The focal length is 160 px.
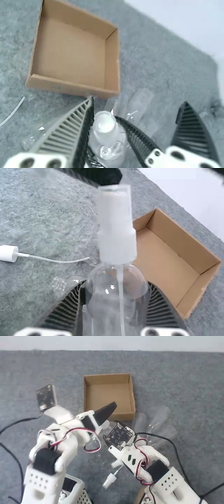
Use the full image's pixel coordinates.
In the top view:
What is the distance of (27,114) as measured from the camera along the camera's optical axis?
24.2 centimetres

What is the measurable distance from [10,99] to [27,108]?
1.06 inches

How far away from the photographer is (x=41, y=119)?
25.2cm

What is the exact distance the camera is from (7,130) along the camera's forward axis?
0.737 feet

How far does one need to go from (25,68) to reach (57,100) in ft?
0.24

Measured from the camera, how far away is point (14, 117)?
23.3cm

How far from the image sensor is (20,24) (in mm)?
271

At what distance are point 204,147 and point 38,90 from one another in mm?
241

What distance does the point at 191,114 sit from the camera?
0.10 m

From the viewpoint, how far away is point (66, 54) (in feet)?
0.98

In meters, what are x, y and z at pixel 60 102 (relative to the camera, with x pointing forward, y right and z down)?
(0.271, -0.084, 0.030)

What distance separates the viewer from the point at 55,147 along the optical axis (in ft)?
0.26

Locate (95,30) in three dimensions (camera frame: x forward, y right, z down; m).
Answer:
(0.327, -0.028, -0.112)

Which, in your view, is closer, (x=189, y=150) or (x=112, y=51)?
(x=189, y=150)

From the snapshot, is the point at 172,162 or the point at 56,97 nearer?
the point at 172,162

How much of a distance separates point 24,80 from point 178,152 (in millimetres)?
245

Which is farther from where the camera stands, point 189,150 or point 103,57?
point 103,57
